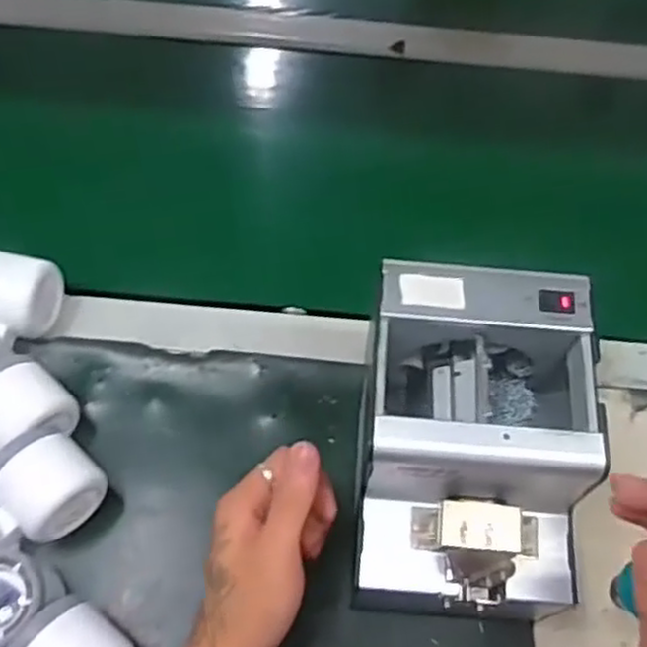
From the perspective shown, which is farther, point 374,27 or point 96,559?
point 374,27

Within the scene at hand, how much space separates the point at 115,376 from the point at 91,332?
0.138 feet

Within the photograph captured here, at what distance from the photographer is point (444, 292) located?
0.422 m

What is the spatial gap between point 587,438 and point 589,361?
48mm

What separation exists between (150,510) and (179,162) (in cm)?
49.4

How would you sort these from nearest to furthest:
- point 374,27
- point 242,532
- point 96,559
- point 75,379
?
1. point 242,532
2. point 96,559
3. point 75,379
4. point 374,27

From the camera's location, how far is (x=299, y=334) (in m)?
0.565

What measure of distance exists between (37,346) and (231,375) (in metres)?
0.145

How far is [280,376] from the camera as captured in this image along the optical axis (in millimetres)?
546

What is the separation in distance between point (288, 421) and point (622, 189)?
1.022 m

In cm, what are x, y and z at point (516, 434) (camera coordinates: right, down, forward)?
(10.1, 5.8, 38.1)

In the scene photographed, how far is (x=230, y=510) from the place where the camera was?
0.426m

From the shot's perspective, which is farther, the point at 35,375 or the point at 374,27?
the point at 374,27

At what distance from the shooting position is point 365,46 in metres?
0.744

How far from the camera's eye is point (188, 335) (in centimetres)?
56.7

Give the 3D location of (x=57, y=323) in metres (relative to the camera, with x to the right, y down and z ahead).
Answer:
(-0.200, 0.002, 0.570)

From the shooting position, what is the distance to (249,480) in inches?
17.20

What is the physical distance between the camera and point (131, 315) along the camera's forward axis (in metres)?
0.578

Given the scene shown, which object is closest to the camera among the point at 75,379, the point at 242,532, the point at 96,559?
the point at 242,532

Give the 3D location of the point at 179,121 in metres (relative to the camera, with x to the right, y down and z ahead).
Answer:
(-0.163, -0.228, 0.868)

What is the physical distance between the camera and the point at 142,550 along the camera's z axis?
0.498 m

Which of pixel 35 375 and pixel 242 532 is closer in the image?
pixel 242 532

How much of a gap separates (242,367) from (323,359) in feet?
0.197
